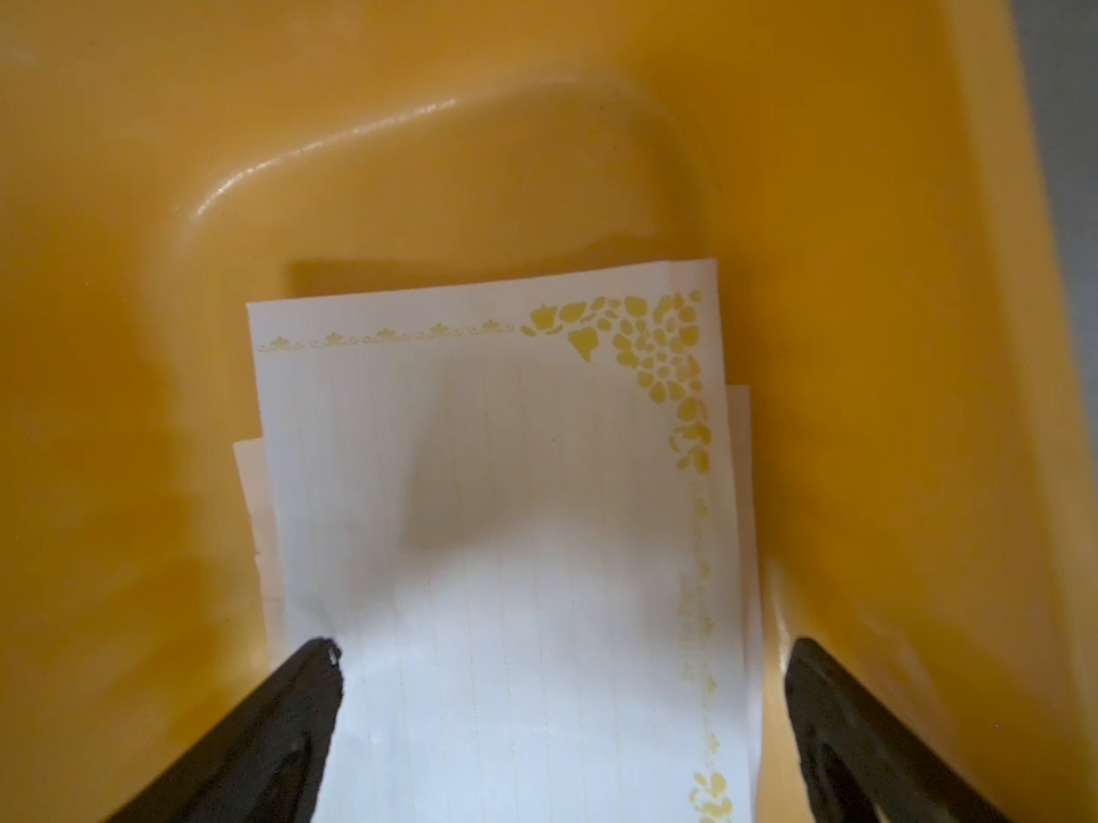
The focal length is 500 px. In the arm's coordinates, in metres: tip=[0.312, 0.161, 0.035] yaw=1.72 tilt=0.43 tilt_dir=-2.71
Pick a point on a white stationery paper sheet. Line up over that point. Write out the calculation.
White stationery paper sheet: at (496, 436)
Where the gripper would land: (562, 617)
Offset right in the image: about -0.016 m
Offset up in the image: about 0.038 m
Image right, in the arm's axes = (cos(yaw), sin(yaw)) = (cos(1.72), sin(1.72)) = (-0.149, 0.989)
Image up, in the arm's axes = (-sin(yaw), cos(yaw)) = (-0.989, -0.149)
Move = offset right * image right + offset up * image up = -0.016 * (-0.149, 0.989) + 0.038 * (-0.989, -0.149) = (-0.035, -0.021) m
New position = tip + move = (0.312, 0.161) + (-0.035, -0.021) = (0.277, 0.140) m
Distance to move = sqrt((-0.035)^2 + (-0.021)^2) = 0.041 m
Lined up before the move (within 0.02 m)? 0.041 >= 0.02, so no
